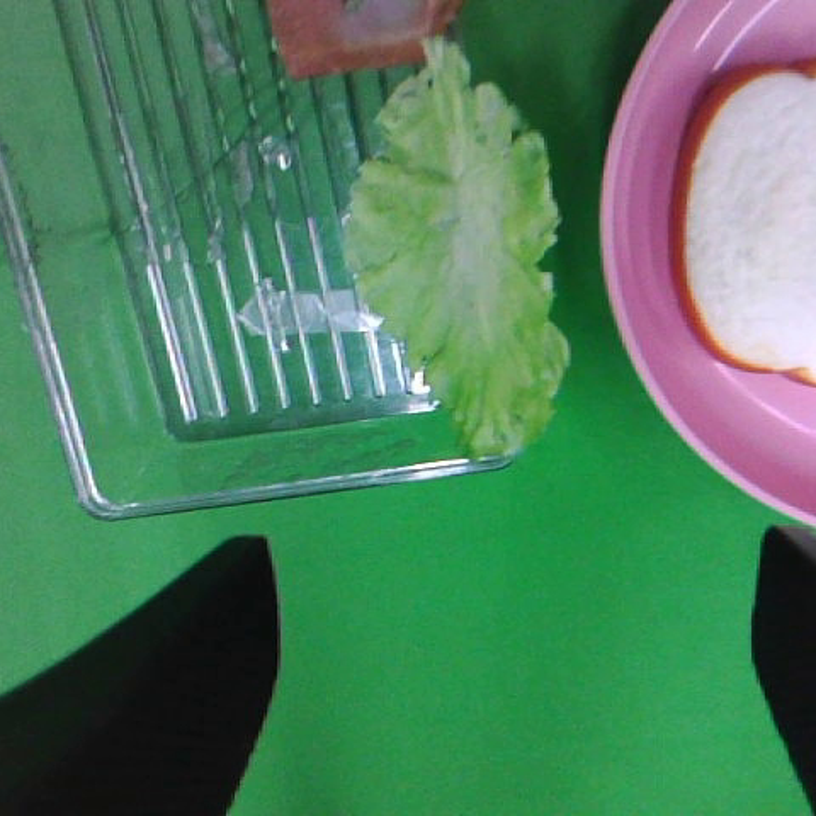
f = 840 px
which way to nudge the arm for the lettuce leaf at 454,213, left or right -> left
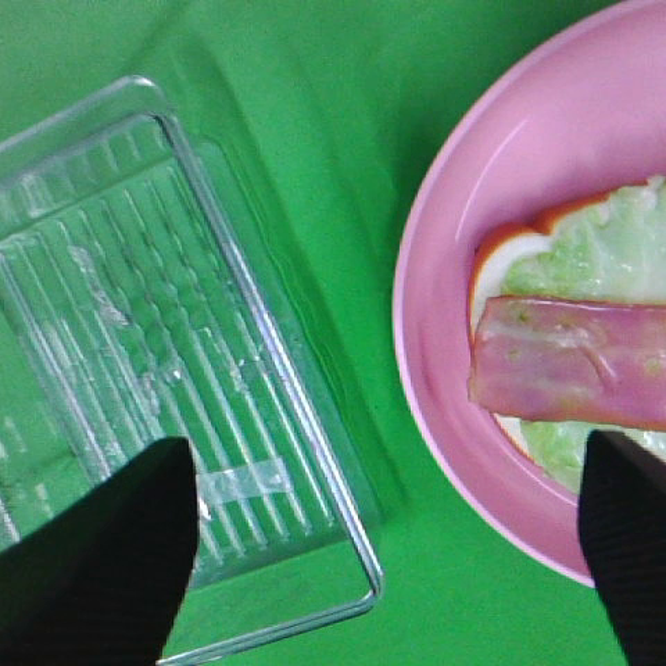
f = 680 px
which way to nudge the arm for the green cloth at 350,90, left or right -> left
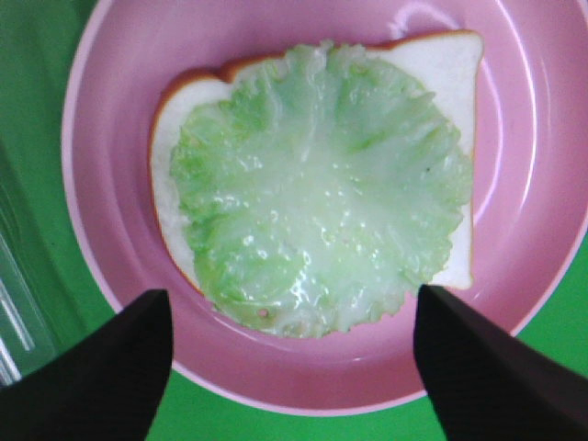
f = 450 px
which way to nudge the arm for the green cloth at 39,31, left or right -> left
